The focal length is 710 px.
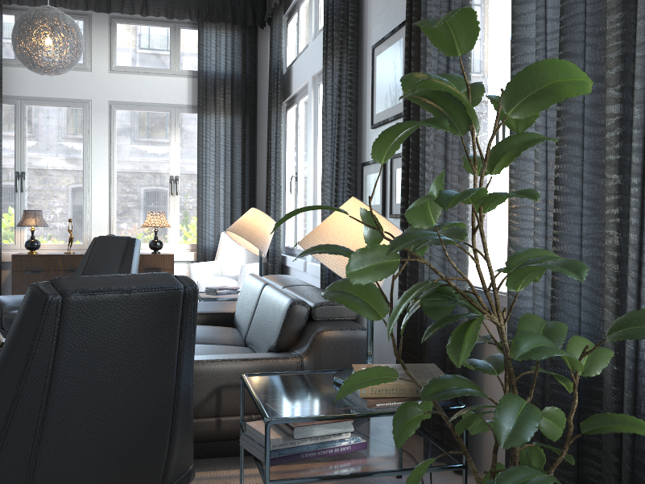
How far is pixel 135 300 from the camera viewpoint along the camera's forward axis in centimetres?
157

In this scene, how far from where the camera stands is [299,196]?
6.40 m

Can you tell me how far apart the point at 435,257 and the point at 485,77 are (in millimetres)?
737

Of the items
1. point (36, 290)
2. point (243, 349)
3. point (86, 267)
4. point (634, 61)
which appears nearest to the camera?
point (36, 290)

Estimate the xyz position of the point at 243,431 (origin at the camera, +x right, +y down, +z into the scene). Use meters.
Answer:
(-0.26, 0.63, 2.38)

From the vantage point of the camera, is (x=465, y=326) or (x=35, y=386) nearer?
(x=465, y=326)

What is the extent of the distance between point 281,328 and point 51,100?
198 inches

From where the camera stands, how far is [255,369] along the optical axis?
2.62 m

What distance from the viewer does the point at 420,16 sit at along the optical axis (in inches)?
120

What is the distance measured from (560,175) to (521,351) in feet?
2.67

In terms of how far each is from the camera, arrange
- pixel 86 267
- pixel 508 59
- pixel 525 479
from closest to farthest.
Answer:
pixel 525 479, pixel 508 59, pixel 86 267

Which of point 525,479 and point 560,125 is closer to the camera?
point 525,479

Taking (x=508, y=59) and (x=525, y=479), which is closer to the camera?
(x=525, y=479)

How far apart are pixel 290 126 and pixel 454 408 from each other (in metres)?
5.20

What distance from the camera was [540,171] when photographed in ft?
6.72

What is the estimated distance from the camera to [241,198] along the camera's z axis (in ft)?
23.8

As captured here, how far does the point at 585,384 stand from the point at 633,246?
47 centimetres

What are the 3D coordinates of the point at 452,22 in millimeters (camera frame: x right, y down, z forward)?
(247, -415, 1339)

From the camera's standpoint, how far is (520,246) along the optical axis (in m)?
2.17

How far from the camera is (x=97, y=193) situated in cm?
706

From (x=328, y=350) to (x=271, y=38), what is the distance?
4.97 meters

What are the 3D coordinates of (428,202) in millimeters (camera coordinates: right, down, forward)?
(193, -72, 1287)

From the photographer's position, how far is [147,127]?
7.16 meters
